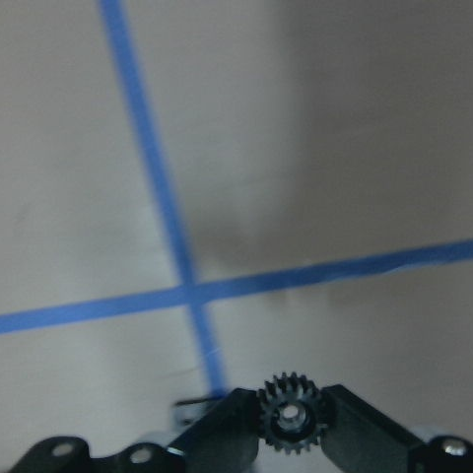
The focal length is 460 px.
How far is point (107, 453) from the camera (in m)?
0.237
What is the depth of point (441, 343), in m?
0.223
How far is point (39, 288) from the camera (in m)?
0.218
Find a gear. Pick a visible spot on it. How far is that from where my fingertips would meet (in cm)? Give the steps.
Where the fingertips would meet: at (286, 402), depth ≈ 16.0 cm
Gear: at (293, 418), depth ≈ 13.5 cm
Forward = object depth - fingertip depth = 13.5 - 16.0 = -2.5 cm
Right of the fingertips ≈ 0.0 cm
Down from the fingertips ≈ -0.4 cm
Total distance = sqrt(forward^2 + right^2 + down^2) = sqrt((-2.5)^2 + 0.0^2 + (-0.4)^2) = 2.5 cm
